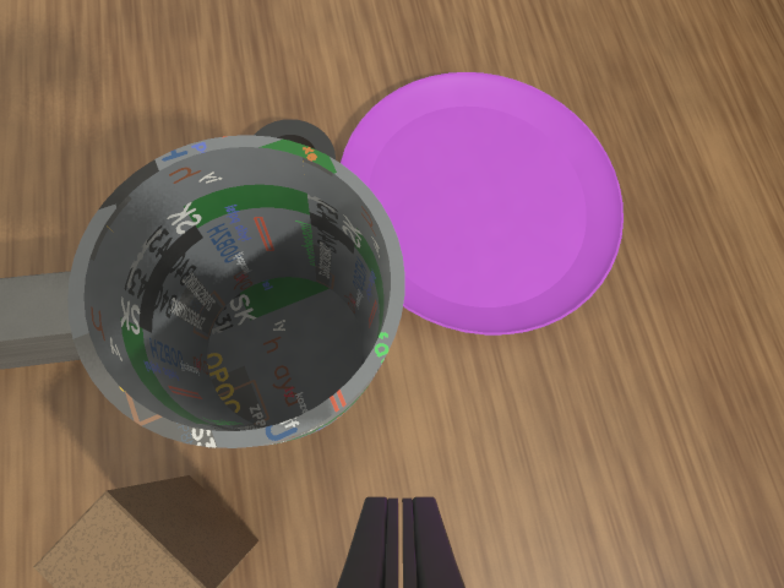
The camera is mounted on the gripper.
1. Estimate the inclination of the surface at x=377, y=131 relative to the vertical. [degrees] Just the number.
64
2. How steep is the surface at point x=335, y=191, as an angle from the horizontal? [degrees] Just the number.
89
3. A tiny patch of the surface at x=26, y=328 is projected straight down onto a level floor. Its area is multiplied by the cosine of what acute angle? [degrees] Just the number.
1
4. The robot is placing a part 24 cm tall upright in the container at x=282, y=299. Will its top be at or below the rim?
no
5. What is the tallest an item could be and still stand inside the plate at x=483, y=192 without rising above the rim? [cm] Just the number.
1
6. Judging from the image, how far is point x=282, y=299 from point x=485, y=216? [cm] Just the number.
14
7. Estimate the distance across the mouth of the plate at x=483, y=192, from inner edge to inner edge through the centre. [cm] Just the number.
18
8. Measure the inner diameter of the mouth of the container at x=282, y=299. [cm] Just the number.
9
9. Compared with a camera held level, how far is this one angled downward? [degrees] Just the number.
72
